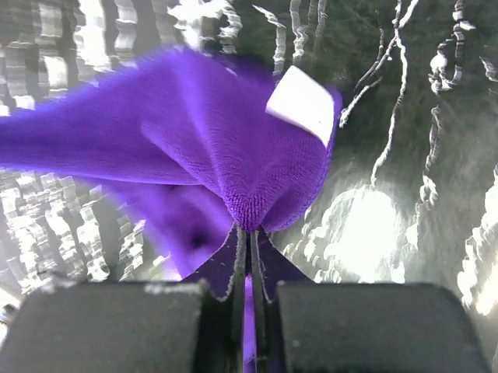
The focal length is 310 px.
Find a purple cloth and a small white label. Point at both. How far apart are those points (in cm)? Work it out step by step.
Purple cloth: at (175, 134), depth: about 17.7 cm
Small white label: at (299, 101), depth: about 18.2 cm
Gap across the image: about 7.6 cm
Depth gap = 18.2 - 17.7 = 0.5 cm
Distance = sqrt(gap across the image^2 + depth gap^2) = sqrt(7.6^2 + 0.5^2) = 7.6 cm
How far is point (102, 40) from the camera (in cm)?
26.1
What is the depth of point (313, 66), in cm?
19.6
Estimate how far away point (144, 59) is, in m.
0.25
